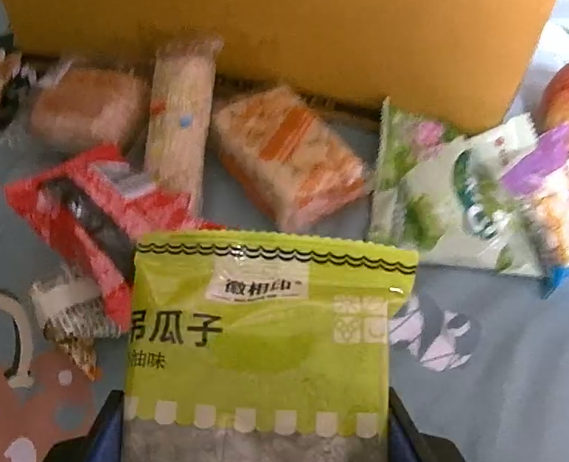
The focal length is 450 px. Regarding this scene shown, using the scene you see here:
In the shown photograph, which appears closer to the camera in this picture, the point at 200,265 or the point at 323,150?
the point at 200,265

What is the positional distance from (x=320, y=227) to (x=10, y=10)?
25.6cm

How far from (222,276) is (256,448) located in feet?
0.144

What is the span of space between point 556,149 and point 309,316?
0.176 meters

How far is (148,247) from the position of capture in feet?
0.394

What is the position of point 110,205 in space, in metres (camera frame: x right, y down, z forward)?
(-0.069, -0.011, 0.173)

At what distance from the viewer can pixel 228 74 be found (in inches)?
9.97

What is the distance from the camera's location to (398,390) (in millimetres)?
181

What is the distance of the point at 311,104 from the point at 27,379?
0.209 meters

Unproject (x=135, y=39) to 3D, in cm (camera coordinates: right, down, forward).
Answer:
(-8.7, -11.8, 24.7)

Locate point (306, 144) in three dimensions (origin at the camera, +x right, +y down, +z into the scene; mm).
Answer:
(11, -42, 215)

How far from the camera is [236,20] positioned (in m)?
0.219

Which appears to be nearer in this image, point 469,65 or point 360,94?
point 469,65

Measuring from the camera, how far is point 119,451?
92 mm

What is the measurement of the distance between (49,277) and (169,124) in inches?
3.81

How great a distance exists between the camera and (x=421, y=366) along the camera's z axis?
187 mm

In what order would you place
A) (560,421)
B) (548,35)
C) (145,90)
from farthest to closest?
(548,35) > (145,90) > (560,421)

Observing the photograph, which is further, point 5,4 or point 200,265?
point 5,4

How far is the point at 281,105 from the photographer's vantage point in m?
0.231

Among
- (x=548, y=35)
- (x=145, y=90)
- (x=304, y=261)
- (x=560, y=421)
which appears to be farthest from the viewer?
(x=548, y=35)

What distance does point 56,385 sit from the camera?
0.177 metres

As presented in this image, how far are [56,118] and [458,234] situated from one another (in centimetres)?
21.9

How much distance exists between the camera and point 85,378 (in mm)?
179
